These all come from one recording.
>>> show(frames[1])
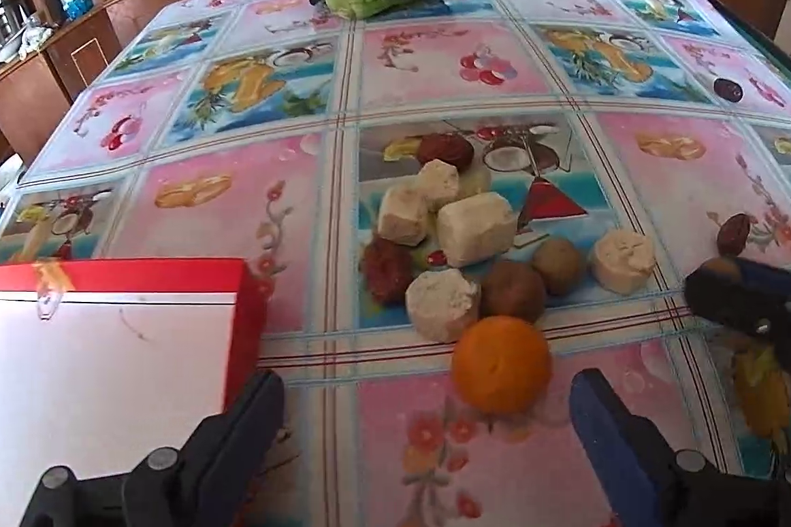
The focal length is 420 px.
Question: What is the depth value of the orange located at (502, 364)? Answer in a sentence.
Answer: Looking through the camera, the orange located at (502, 364) is about 12.1 centimetres away.

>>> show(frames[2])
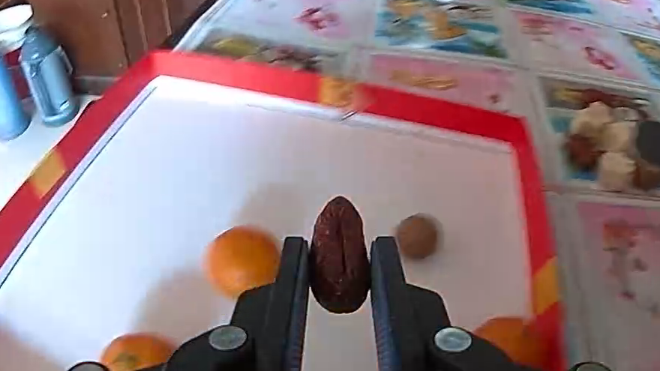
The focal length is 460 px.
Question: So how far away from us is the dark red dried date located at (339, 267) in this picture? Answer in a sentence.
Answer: The camera is separated from the dark red dried date located at (339, 267) by 10.4 centimetres.

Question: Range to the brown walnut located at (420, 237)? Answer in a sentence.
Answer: Along the camera's viewing axis, the brown walnut located at (420, 237) is 20.6 centimetres out.

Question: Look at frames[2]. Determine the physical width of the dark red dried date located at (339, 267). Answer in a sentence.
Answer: The breadth of the dark red dried date located at (339, 267) is about 1.4 centimetres.

